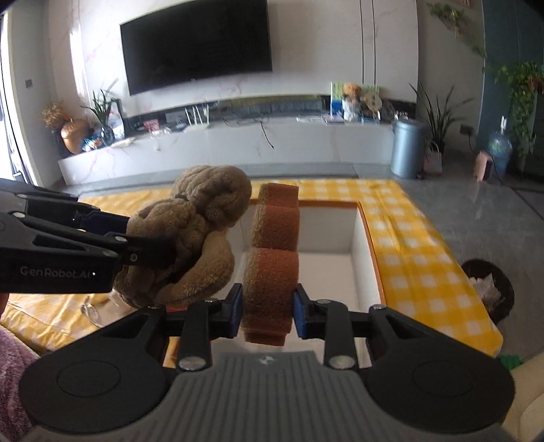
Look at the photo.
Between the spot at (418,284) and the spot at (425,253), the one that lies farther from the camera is the spot at (425,253).
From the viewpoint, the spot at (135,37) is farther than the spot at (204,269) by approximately one hundred twenty centimetres.
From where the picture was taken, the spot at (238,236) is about forty-five centimetres away.
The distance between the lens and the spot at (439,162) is one hundred fifty-three centimetres.
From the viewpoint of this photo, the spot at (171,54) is one hundred forty-eight centimetres away.
